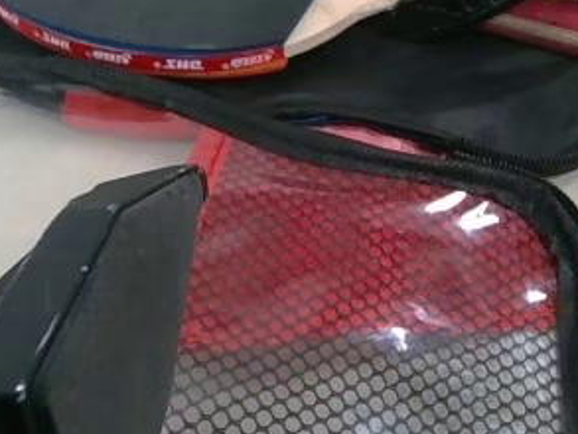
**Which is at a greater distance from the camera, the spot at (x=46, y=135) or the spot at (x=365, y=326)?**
the spot at (x=46, y=135)

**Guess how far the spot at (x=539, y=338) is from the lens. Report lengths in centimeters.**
19.2 cm

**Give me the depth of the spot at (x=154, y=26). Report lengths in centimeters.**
25.9 cm

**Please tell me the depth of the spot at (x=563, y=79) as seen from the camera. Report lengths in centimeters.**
26.0 cm

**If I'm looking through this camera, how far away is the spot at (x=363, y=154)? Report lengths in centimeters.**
22.4 cm

